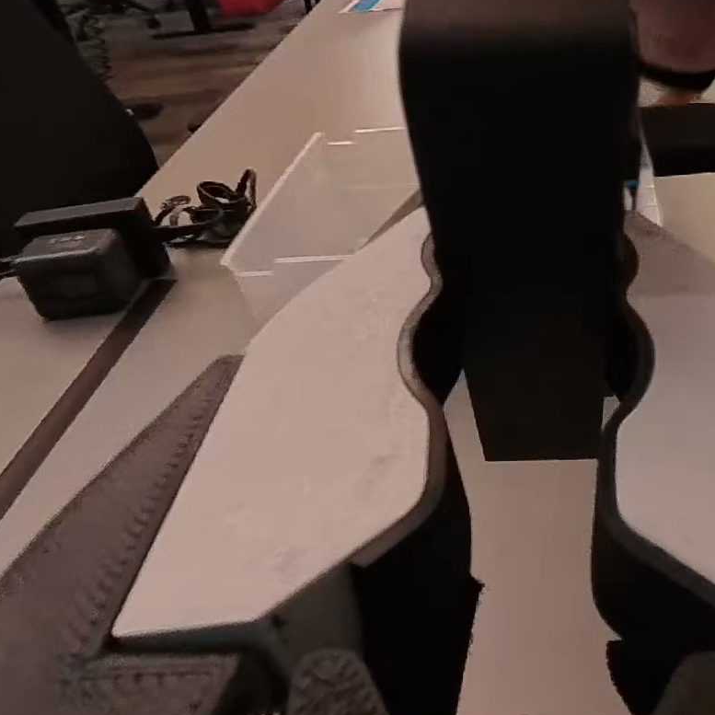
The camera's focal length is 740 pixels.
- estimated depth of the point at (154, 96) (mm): 3537
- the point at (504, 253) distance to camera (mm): 94
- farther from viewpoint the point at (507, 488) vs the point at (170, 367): point at (170, 367)
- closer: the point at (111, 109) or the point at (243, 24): point at (111, 109)
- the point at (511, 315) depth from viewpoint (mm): 105
